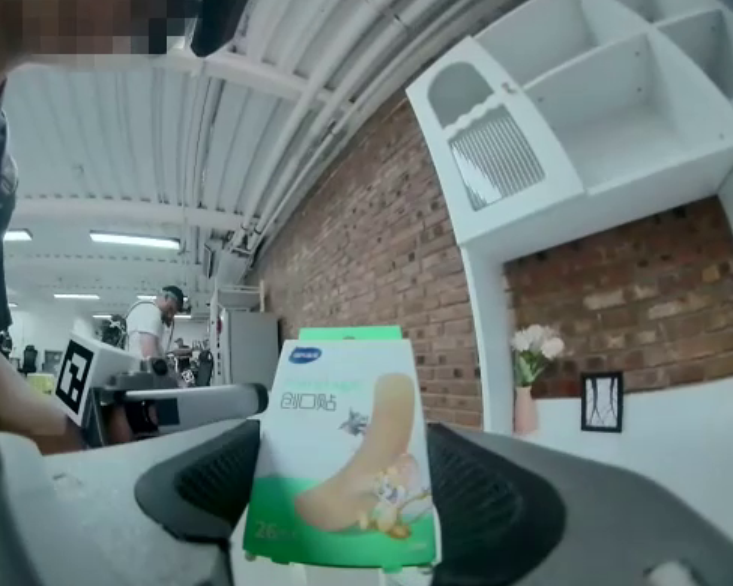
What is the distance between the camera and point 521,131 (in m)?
0.434

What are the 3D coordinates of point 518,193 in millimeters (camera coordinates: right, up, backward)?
(339, 224, -448)

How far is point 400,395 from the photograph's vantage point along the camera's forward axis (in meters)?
0.097

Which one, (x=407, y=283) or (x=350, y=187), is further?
(x=350, y=187)

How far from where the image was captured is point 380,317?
48.68 inches

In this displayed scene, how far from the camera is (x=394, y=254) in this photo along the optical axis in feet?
3.930

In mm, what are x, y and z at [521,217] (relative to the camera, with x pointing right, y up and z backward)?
(337, 167, -444)

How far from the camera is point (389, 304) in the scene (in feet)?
3.925

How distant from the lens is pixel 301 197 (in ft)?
7.556

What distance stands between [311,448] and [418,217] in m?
1.134

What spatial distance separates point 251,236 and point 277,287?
2.820 ft

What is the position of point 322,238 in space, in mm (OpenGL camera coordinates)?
(-363, 460, -1855)

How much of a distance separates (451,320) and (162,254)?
17.101ft

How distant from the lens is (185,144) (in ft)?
5.410

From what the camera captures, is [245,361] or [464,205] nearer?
[464,205]

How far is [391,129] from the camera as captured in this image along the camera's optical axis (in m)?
1.281

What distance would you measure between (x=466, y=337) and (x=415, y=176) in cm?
82.2

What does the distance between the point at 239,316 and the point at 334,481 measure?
243.4 centimetres

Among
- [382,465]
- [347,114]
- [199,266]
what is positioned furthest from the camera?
[199,266]

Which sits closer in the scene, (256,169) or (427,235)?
(427,235)

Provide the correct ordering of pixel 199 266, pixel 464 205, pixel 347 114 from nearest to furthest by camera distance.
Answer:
1. pixel 464 205
2. pixel 347 114
3. pixel 199 266

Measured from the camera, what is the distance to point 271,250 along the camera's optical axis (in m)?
3.028

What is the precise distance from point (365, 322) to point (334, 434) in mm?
1256
